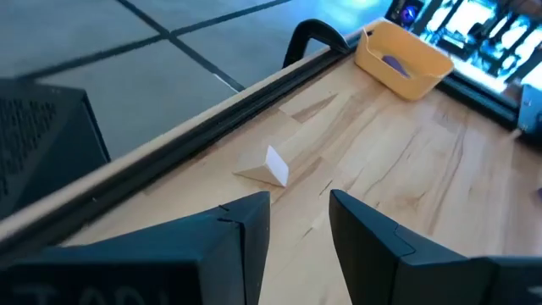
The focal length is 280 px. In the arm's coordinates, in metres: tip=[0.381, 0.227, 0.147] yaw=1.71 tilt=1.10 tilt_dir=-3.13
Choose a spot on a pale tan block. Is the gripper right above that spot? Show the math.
Pale tan block: at (275, 165)
Where the gripper would land: (241, 303)
Error right in the picture ≈ 0.022 m
Error up in the picture ≈ 0.127 m
Picture right, in the arm's axes = (cos(yaw), sin(yaw)) = (cos(1.71), sin(1.71)) = (-0.139, 0.990)
Picture up, in the arm's axes = (-sin(yaw), cos(yaw)) = (-0.990, -0.139)
Move = error right * picture right + error up * picture up = 0.022 * (-0.139, 0.990) + 0.127 * (-0.990, -0.139) = (-0.129, 0.004) m
New position = tip + move = (0.381, 0.227) + (-0.129, 0.004) = (0.252, 0.231) m
Length of the move = sqrt((-0.129)^2 + 0.004^2) = 0.129 m
Lined up (within 0.02 m)? 0.129 >= 0.02, so no
